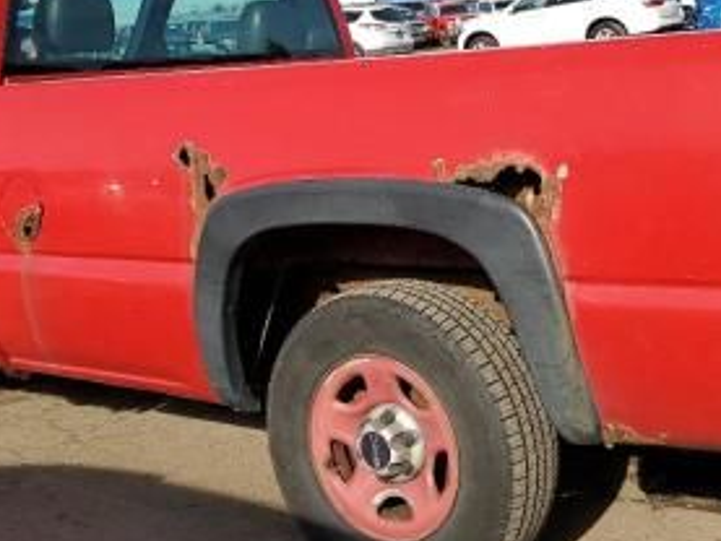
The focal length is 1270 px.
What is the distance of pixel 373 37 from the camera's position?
108 feet

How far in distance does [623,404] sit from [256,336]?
122 cm

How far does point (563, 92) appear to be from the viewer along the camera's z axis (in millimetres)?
2746

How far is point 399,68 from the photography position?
9.88 ft

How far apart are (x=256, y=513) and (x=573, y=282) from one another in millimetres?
1560

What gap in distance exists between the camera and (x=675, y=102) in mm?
2596

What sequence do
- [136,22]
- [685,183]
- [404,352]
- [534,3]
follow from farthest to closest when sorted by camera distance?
1. [534,3]
2. [136,22]
3. [404,352]
4. [685,183]

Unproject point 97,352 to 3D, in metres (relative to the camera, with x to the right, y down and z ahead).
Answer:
(-0.79, 0.25, 3.85)

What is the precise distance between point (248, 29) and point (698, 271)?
2552 millimetres

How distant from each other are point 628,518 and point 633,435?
95 centimetres

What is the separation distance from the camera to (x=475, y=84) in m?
2.88

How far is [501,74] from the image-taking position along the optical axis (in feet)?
9.35

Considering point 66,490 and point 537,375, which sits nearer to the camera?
point 537,375

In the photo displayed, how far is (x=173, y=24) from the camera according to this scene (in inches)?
182

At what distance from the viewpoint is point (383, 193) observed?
9.84 feet

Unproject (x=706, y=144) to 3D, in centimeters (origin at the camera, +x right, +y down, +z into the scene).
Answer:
(70, -26, 257)

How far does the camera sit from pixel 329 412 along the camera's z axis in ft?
10.9

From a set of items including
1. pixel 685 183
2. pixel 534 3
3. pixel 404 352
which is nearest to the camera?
pixel 685 183

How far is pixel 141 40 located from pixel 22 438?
1562 millimetres

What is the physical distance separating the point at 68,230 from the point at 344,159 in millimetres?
1050

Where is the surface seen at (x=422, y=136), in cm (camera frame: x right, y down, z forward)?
(15, -31, 295)

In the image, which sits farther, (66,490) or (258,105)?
(66,490)

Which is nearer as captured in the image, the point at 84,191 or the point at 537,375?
the point at 537,375
